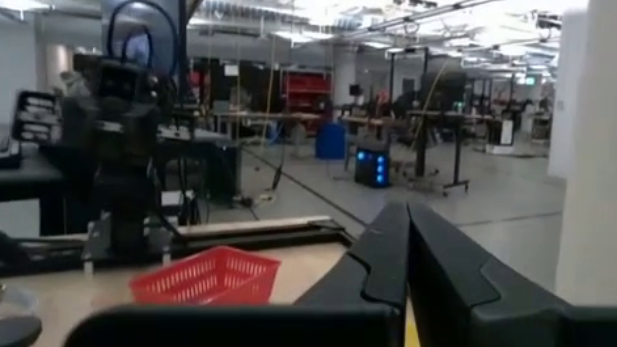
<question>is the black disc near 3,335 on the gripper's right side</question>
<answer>no</answer>
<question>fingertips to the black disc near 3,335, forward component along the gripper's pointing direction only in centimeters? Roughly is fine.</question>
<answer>14</answer>
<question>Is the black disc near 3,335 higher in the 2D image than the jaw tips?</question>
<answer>no</answer>
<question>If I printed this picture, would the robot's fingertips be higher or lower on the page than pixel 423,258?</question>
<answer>higher</answer>
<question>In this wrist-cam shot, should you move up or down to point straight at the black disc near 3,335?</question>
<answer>down</answer>
